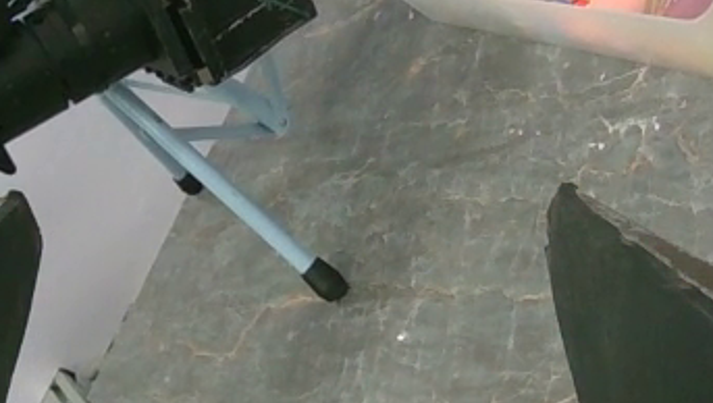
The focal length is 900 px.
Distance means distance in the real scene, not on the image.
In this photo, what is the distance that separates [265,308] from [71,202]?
0.308 meters

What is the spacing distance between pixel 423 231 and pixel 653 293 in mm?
430

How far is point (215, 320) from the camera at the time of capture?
682 mm

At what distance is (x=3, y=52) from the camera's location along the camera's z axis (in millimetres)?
448

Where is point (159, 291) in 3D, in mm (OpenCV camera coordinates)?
(-172, 77, 782)

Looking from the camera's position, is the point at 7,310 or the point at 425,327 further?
the point at 425,327

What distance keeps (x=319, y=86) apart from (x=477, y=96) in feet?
0.641

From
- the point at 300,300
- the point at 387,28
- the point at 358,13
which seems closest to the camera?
the point at 300,300

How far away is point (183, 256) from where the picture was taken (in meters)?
0.774

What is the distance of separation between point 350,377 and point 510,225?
13.1cm

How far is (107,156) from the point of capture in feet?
2.814

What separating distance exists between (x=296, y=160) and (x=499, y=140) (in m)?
0.217

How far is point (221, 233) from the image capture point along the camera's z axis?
73.7cm

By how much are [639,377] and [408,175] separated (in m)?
0.459

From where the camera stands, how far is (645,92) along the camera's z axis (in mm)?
448

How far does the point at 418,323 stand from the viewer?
1.658 ft

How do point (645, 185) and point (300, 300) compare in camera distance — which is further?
point (300, 300)

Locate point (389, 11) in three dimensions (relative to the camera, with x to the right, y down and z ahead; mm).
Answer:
(25, -147, 683)

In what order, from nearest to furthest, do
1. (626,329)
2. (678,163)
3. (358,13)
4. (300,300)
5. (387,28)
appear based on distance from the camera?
(626,329) → (678,163) → (300,300) → (387,28) → (358,13)

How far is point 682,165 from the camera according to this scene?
415 mm

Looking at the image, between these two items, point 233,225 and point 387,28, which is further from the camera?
point 233,225

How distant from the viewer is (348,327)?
552mm

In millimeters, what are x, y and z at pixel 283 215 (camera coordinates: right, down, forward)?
(-55, 9, 670)
